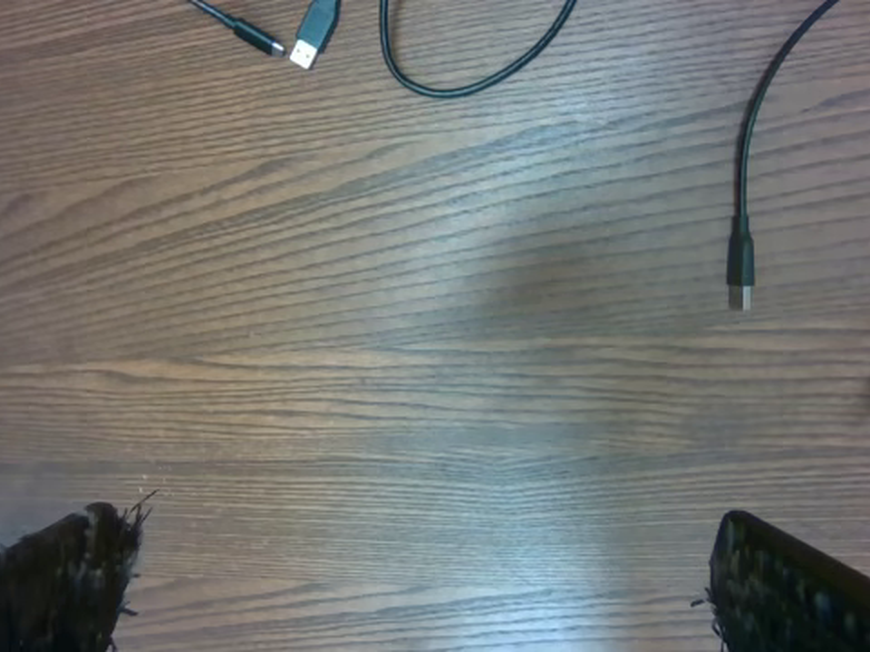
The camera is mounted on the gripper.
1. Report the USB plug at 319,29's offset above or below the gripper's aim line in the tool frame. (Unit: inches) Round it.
Up by 3in.
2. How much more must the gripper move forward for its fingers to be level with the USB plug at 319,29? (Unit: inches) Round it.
12in.
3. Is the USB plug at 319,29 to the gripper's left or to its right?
Left.
